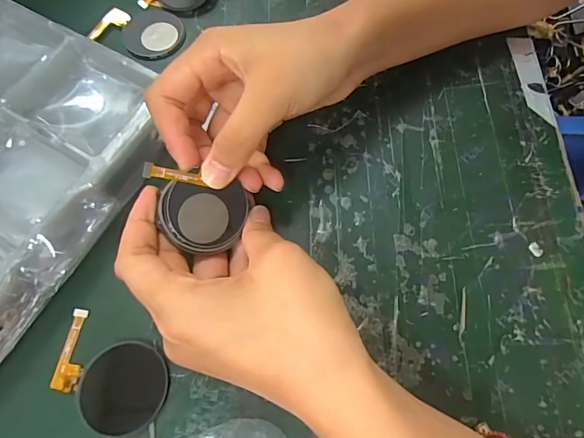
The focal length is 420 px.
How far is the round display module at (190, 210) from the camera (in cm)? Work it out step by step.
Edge pixels: (156, 210), (250, 210)
Real span ≈ 4.8 cm
Span in the image = 250 − 156 = 94 px
Distance = focal length × real span / span in the image = 420 × 4.8 / 94 = 21.4 cm
